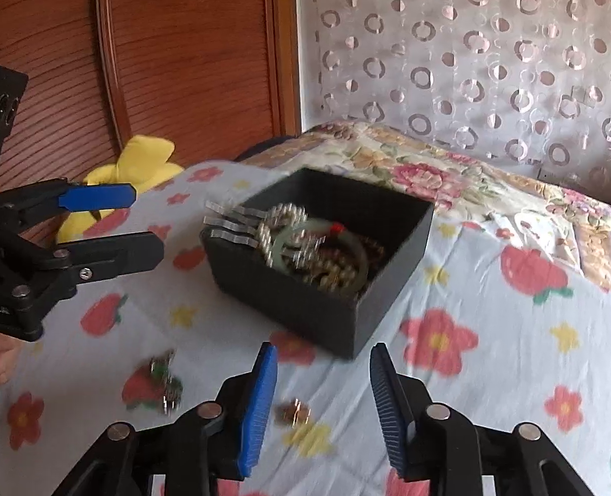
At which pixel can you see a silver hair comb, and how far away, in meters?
(230, 225), 0.232 meters

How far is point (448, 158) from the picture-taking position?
45.54 inches

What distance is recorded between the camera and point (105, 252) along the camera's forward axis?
0.376ft

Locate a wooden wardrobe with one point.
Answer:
[148, 61]

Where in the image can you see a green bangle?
(279, 248)

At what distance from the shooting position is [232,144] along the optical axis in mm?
1150

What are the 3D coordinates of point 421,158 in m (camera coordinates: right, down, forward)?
(0.451, -0.362, 1.137)

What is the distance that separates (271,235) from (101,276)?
5.45 inches

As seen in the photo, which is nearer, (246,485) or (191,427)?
(191,427)

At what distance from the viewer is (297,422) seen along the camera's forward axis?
15.5 centimetres

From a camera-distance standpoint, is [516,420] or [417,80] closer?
[516,420]

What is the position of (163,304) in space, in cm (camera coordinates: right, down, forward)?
(-11.9, 4.5, 23.7)

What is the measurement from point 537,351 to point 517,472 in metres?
0.175

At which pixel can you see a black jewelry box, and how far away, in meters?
[275,289], 0.187 meters

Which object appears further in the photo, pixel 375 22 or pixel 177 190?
pixel 375 22

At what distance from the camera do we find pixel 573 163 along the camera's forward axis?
1.322 metres

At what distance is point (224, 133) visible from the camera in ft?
3.587

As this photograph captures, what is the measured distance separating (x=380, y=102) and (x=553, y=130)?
1159mm

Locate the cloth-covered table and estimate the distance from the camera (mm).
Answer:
(527,363), 164 mm

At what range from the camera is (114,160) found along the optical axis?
78.3 centimetres

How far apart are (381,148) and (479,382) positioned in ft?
3.754

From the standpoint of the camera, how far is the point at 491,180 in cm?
99.4
